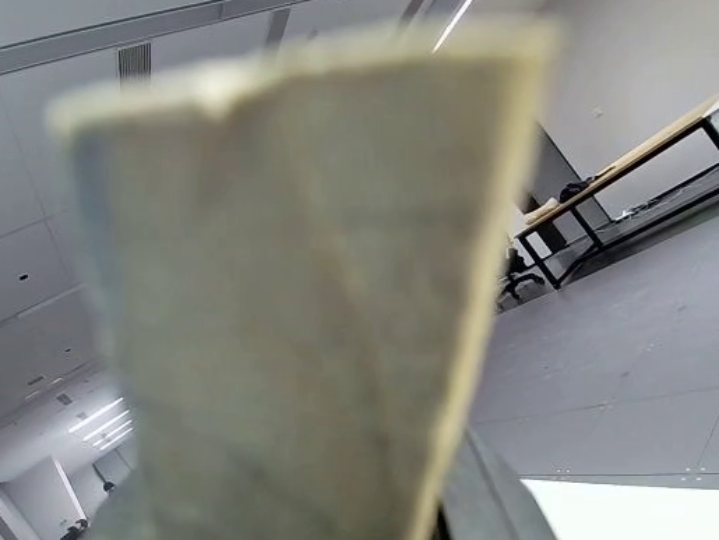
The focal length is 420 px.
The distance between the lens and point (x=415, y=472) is 5.3 centimetres.
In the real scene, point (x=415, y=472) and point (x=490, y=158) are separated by 4.0 centimetres, point to point.
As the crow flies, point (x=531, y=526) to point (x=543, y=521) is 0.3 centimetres.
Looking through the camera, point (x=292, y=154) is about 5.1 centimetres away.
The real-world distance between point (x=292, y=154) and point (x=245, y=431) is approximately 3.5 centimetres.
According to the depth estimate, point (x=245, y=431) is 5.2 centimetres from the camera.
